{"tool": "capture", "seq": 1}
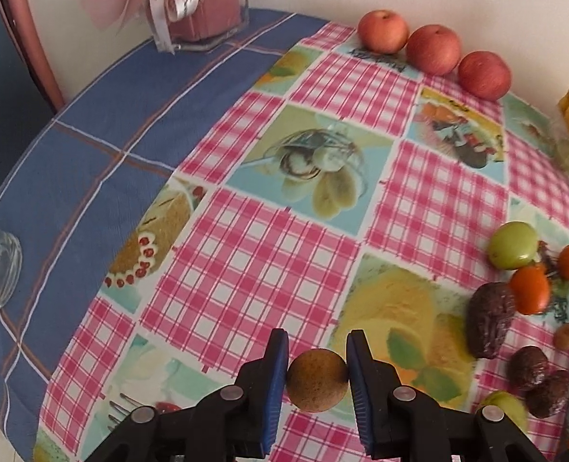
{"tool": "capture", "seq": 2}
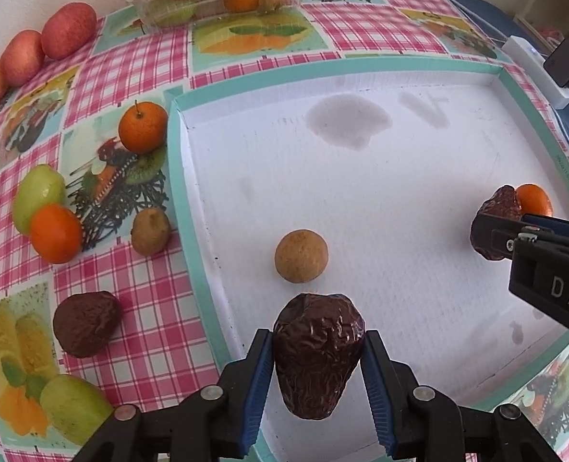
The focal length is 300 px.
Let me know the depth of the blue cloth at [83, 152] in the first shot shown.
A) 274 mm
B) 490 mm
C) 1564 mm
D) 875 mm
A
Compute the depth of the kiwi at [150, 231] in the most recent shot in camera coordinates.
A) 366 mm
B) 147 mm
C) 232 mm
B
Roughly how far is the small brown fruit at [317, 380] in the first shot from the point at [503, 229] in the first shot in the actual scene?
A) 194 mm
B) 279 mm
A
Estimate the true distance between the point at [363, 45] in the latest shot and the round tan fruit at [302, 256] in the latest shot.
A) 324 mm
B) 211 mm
B
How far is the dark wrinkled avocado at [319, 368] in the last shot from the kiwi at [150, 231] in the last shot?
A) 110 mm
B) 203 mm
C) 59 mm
A
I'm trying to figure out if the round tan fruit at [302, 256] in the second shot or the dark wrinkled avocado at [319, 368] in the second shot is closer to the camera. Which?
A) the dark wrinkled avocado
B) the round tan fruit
A
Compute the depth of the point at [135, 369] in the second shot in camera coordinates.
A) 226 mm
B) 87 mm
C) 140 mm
C
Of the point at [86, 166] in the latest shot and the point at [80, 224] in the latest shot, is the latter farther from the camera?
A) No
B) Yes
A
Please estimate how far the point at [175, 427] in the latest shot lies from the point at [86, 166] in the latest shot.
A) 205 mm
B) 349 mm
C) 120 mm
A
